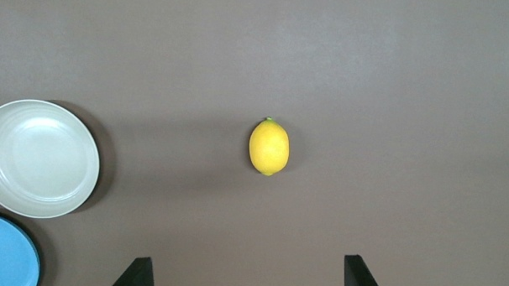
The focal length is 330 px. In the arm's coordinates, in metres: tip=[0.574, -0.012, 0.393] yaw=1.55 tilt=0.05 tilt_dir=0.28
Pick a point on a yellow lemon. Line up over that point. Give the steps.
Yellow lemon: at (269, 148)
Spot straight below the gripper: (258, 145)
Error right in the picture: about 0.016 m
Error up in the picture: about -0.003 m
Picture right, in the arm's axes = (cos(yaw), sin(yaw)) = (cos(1.55), sin(1.55)) = (0.021, 1.000)
Picture up, in the arm's axes = (-sin(yaw), cos(yaw)) = (-1.000, 0.021)
Move = error right * picture right + error up * picture up = 0.016 * (0.021, 1.000) + (-0.003) * (-1.000, 0.021) = (0.003, 0.016) m
Target = tip + move = (0.574, -0.012) + (0.003, 0.016) = (0.577, 0.004) m
Length of the move = sqrt(0.003^2 + 0.016^2) = 0.016 m
Lined up already (within 0.02 m)? 0.016 < 0.02, so yes
